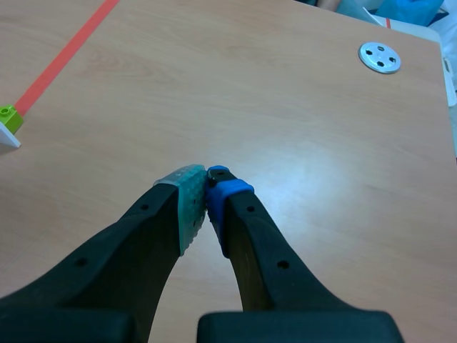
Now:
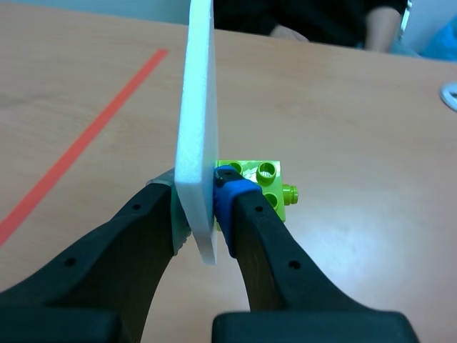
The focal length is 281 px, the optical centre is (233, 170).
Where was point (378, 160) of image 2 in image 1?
[301, 100]
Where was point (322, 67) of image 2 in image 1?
[270, 17]
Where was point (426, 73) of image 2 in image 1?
[353, 33]
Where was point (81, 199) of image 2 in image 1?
[60, 115]
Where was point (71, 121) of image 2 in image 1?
[41, 46]
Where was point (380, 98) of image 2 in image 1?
[313, 50]
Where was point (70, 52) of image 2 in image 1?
out of view
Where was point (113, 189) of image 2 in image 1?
[88, 109]
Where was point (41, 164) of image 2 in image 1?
[18, 84]
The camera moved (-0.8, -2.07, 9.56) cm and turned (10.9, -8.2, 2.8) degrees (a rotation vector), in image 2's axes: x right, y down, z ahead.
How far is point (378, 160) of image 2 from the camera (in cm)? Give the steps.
Match in image 1: (301, 100)
Lens distortion: small
Corrected for the turn = (301, 100) rotated by (-10.9, 8.2, -2.8) degrees = (340, 149)
Parallax in x = 340 - 378 = -38 px
Pixels from centre = 340 - 233 = 107 px
Depth = (focal length * move right - pixels from centre * move ahead) / parallax = (281 * (-0.8) - 107 * 9.56) / (-38) = (-224.8 - 1022.92) / (-38) = -1247.72 / (-38) = 32.8 cm
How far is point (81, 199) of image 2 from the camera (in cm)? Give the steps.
Match in image 1: (60, 115)
Lens distortion: small
Corrected for the turn = (60, 115) rotated by (-10.9, 8.2, -2.8) degrees = (112, 178)
Parallax in x = 112 - 81 = 31 px
Pixels from centre = 112 - 233 = -121 px
Depth = (focal length * move right - pixels from centre * move ahead) / parallax = (281 * (-0.8) - (-121) * 9.56) / 31 = (-224.8 - (-1156.76)) / 31 = 931.96 / 31 = 30.1 cm
